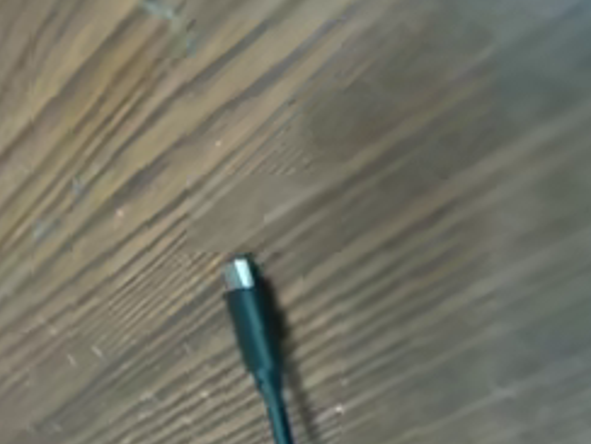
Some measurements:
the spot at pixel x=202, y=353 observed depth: 21.8 cm
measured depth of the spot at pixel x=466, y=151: 15.9 cm
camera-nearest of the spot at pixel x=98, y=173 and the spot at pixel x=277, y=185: the spot at pixel x=277, y=185
